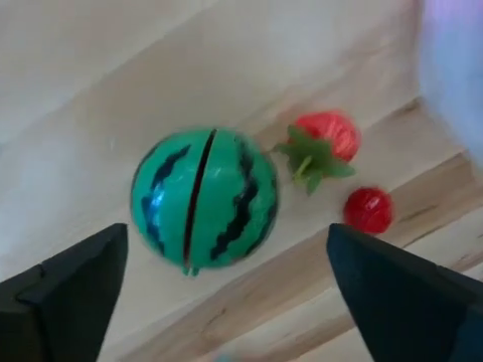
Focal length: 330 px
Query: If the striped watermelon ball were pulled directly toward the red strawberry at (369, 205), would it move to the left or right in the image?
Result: right
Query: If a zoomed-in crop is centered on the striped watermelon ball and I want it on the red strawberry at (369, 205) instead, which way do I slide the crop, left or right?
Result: right
